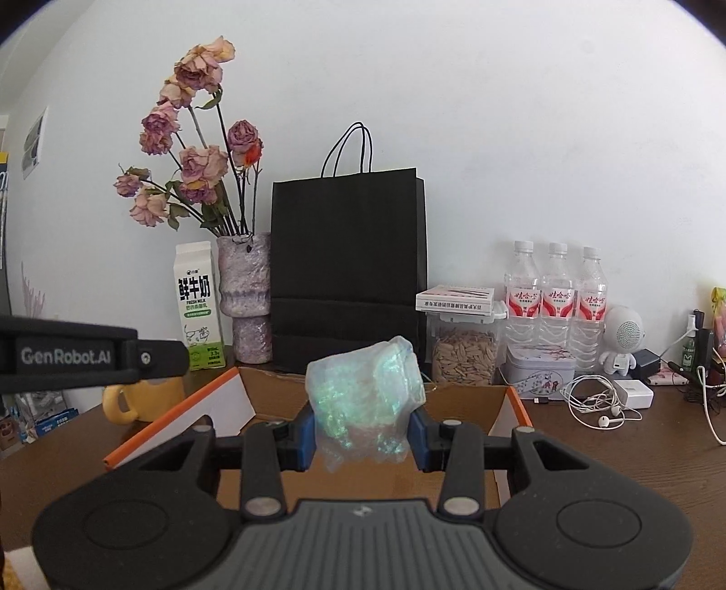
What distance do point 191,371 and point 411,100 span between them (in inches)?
25.36

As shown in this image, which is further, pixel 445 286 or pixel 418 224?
pixel 445 286

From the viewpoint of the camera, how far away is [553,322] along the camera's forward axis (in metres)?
0.490

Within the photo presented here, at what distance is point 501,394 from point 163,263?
2.764 feet

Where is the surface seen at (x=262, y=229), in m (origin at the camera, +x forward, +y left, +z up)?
(0.658, 0.209, 0.203)

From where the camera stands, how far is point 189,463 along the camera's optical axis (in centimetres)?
6.8

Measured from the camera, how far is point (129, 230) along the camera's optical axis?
2.606 ft

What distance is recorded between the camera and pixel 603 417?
1.148ft

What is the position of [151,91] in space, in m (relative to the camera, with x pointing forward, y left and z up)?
(0.668, 0.633, 0.704)

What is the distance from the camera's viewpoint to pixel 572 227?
484 millimetres

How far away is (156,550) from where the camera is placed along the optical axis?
0.124 ft

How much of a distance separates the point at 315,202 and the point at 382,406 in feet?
1.497

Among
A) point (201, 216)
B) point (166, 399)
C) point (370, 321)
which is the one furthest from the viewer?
point (201, 216)

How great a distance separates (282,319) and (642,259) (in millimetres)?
669

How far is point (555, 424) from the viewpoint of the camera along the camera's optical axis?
375 mm

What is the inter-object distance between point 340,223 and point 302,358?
0.233m

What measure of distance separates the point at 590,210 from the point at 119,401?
79.6 centimetres

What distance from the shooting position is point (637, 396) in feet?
1.199

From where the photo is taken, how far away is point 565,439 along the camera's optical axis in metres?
0.341

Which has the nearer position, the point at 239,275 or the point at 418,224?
the point at 418,224

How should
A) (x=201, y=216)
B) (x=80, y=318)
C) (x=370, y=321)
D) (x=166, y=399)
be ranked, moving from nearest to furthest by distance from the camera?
(x=166, y=399) → (x=370, y=321) → (x=201, y=216) → (x=80, y=318)

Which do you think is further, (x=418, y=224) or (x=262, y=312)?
(x=262, y=312)

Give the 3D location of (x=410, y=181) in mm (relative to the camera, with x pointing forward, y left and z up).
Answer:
(441, -66, 205)
